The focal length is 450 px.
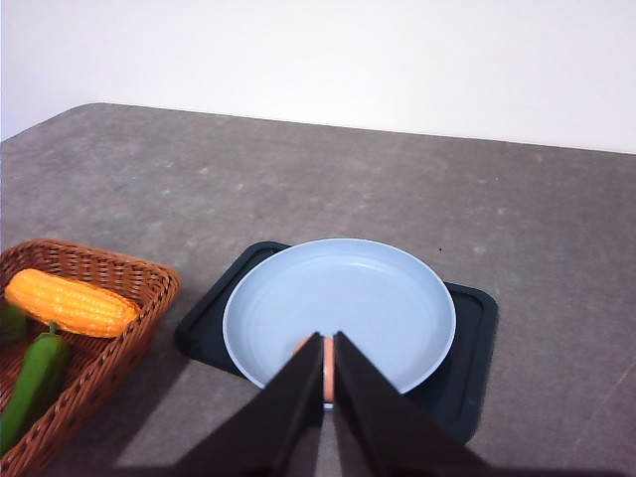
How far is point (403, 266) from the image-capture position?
442 millimetres

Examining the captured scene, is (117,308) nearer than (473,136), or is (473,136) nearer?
(117,308)

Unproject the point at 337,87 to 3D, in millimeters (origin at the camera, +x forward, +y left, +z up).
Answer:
(749, -18, 249)

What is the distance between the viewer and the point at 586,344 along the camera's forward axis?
0.385 m

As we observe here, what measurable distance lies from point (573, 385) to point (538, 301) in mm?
91

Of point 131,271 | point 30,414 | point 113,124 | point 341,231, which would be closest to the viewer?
point 30,414

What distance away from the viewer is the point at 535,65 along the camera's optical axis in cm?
62.6

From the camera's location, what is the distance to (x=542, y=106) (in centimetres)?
65.3

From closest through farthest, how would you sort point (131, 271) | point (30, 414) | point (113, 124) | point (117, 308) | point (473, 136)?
point (30, 414), point (117, 308), point (131, 271), point (473, 136), point (113, 124)

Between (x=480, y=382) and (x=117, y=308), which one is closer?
(x=480, y=382)

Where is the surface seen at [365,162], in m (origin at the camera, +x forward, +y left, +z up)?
(0.671, -0.058, 0.112)

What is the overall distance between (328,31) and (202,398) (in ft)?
1.882

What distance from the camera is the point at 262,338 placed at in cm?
39.6

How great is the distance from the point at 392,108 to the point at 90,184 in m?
0.478

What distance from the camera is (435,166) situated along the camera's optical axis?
0.649m

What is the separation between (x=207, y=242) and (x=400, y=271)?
236 millimetres

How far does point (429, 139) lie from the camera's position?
2.362 feet

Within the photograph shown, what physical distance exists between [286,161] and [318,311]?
33.0 cm

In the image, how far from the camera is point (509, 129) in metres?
0.687

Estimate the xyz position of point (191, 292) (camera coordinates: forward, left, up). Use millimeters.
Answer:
(467, 140, -57)

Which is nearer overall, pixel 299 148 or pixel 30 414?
pixel 30 414

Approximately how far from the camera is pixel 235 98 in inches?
32.75

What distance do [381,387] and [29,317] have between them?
42.3 cm
